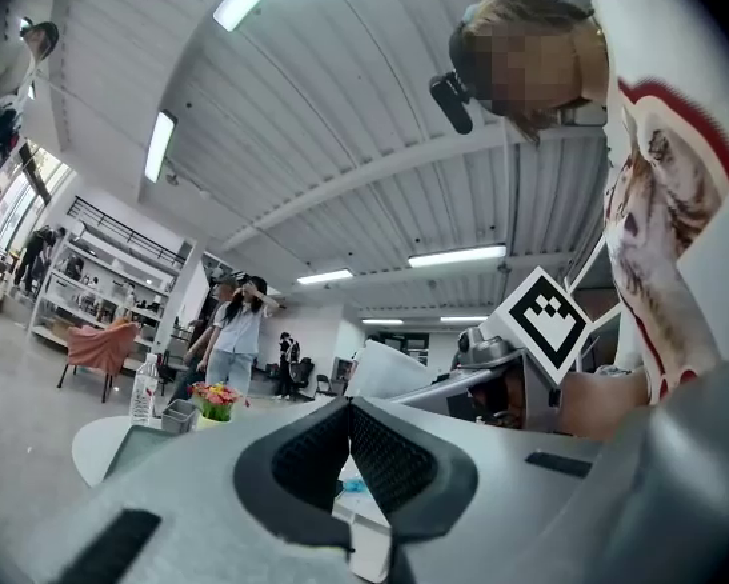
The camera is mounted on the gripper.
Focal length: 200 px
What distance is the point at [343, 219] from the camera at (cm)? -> 273.2 cm
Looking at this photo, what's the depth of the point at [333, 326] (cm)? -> 505.6 cm
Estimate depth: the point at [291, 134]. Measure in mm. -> 1615 mm
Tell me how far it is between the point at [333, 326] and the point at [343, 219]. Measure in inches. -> 119.6 in
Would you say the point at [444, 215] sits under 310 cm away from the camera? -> Yes
